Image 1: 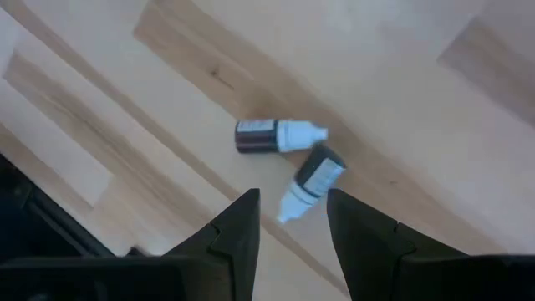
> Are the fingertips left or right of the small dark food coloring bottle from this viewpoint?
Right
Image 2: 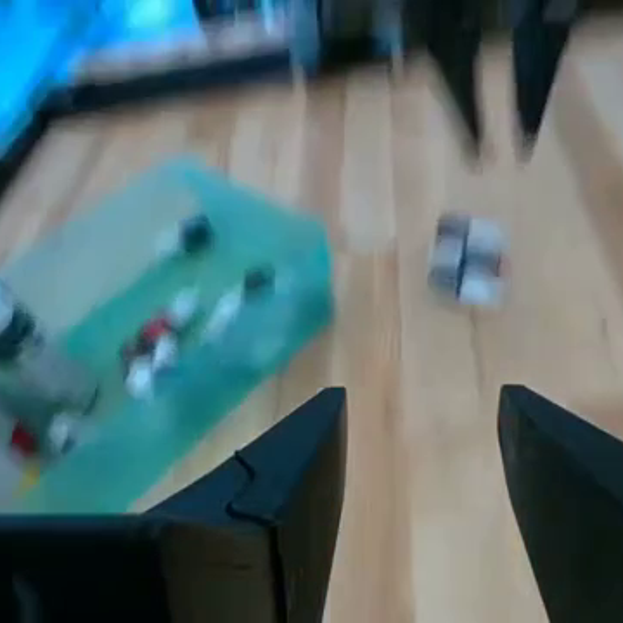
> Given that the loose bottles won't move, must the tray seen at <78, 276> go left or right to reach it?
Right
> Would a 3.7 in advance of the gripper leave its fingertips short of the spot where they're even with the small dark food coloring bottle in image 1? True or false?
False
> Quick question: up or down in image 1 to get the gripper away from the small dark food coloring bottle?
Down
